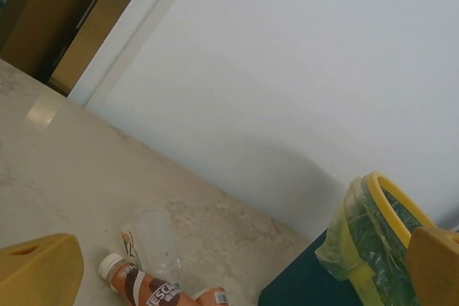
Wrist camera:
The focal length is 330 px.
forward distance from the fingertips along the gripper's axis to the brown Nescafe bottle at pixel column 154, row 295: 0.183 metres
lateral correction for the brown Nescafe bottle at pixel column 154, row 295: Left
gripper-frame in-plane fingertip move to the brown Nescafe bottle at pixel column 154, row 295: 0.100 metres to the left, 0.271 metres down
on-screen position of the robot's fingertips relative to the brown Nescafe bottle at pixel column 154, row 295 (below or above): Above
